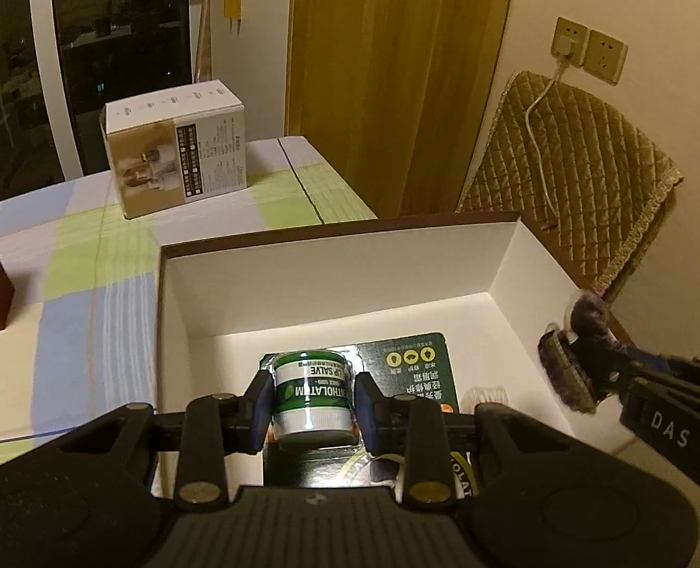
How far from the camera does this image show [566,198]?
0.683 m

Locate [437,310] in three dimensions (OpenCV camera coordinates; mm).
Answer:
(98, 29, 432)

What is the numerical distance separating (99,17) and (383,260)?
1.607 m

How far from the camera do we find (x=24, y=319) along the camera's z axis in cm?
34.0

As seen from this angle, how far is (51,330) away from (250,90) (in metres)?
0.726

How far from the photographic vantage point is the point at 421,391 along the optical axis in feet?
0.556

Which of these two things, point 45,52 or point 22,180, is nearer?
point 45,52

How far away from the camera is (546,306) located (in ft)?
1.202

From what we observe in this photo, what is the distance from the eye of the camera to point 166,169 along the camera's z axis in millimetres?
468

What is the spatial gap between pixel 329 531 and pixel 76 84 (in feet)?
5.987

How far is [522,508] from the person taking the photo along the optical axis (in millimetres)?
53

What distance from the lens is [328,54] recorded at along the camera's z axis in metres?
0.622

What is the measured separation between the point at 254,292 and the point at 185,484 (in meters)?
0.293

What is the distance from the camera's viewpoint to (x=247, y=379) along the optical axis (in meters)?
0.343

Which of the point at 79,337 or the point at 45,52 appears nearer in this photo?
the point at 79,337

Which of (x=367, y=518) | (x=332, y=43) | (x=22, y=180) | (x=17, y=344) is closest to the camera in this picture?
(x=367, y=518)

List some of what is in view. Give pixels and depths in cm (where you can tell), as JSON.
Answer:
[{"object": "clear packet", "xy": [486, 397]}, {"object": "white box", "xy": [325, 286], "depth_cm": 36.6}, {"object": "lip salve jar", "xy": [312, 397], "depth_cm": 13.7}]

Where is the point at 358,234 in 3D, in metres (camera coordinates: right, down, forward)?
(0.008, -0.042, 0.336)
